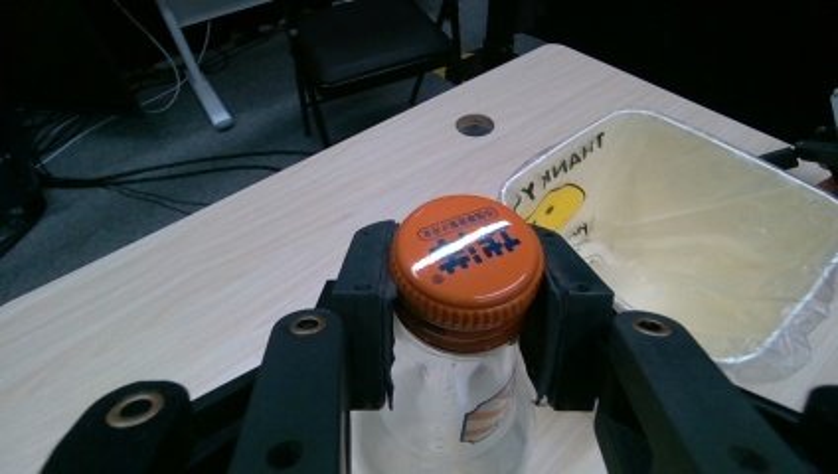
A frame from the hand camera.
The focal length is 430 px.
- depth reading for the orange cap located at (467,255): 3 in.
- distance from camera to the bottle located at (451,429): 4 in.
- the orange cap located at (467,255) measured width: 1 in.
